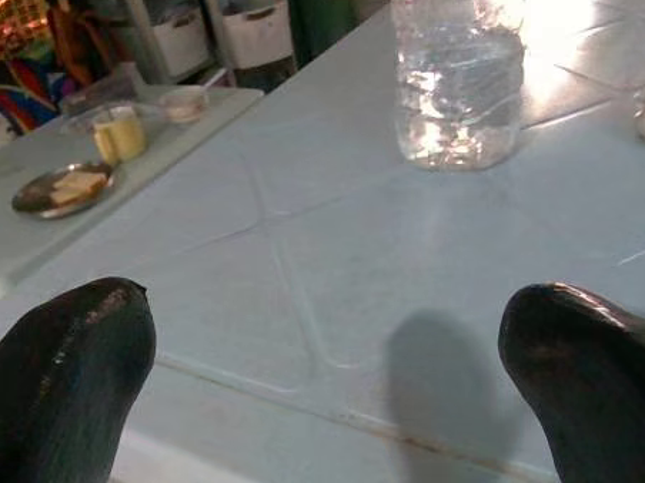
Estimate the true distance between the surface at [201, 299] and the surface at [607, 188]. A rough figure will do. Roughly 19 centimetres.
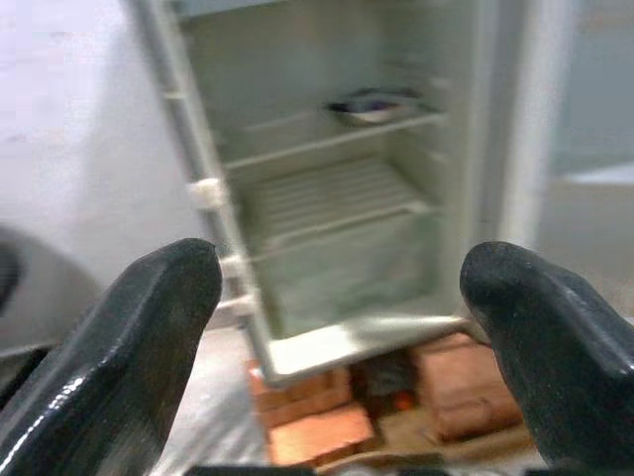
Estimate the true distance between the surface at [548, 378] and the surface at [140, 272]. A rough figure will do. Roughly 8 centimetres.
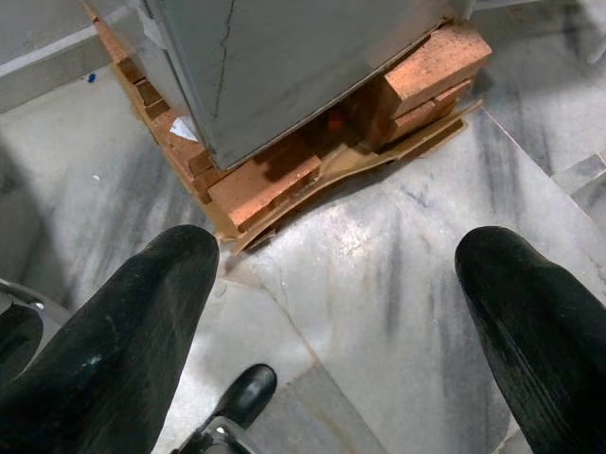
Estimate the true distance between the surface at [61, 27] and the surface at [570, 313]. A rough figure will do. Roughly 89 centimetres.
